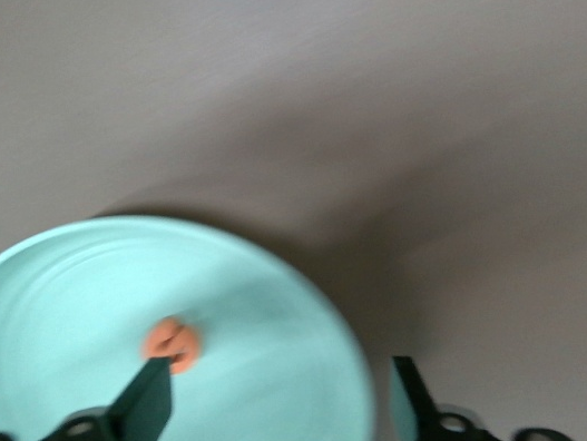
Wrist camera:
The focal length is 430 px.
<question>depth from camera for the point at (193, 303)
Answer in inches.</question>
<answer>7.7 inches</answer>
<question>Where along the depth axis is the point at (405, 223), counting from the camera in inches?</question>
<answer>7.6 inches</answer>
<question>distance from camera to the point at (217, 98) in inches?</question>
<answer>7.1 inches</answer>
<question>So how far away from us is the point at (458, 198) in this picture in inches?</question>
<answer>7.5 inches</answer>
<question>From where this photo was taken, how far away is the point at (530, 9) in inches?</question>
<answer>6.5 inches</answer>
